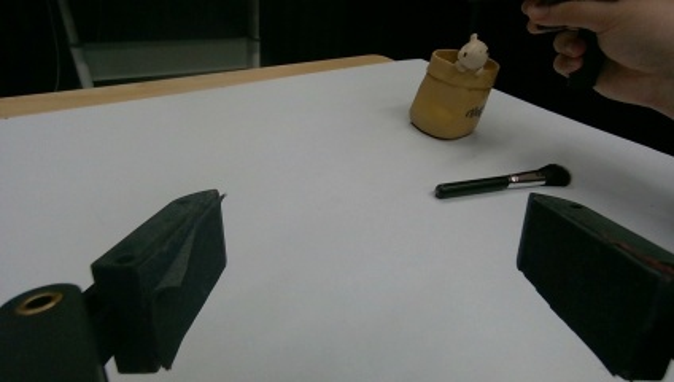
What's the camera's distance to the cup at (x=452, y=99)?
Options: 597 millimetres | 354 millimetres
354 millimetres
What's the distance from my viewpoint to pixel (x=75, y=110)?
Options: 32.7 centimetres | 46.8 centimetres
32.7 centimetres
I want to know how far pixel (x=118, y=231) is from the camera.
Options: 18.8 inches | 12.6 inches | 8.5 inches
8.5 inches
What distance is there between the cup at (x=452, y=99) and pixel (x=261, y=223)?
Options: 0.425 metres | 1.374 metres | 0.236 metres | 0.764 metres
0.236 metres
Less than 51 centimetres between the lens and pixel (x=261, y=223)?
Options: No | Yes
Yes
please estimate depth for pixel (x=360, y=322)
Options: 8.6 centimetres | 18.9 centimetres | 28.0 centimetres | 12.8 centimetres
18.9 centimetres
